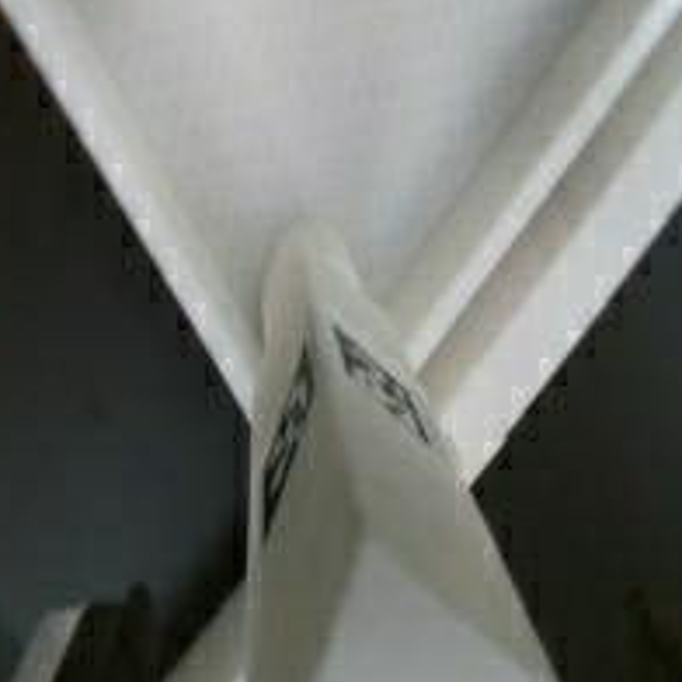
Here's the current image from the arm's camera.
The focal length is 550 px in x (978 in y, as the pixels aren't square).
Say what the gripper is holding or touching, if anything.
The fingers are at the corner of a white rimmed panel, but it isn't clear whether they are gripping anything.

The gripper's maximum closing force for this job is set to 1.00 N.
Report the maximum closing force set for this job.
The maximum closing force is set to 1.00 N.

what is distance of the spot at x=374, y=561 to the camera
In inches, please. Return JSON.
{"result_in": 2.4}

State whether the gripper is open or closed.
Closed or nearly closed.

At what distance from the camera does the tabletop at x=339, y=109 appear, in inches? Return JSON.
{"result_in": 7.3}

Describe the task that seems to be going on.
The robot seems to be handling or assembling a white panel, though the exact task isn't clear.

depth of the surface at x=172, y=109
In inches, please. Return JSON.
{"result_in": 6.9}

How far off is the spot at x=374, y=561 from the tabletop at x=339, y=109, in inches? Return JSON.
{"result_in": 5.4}

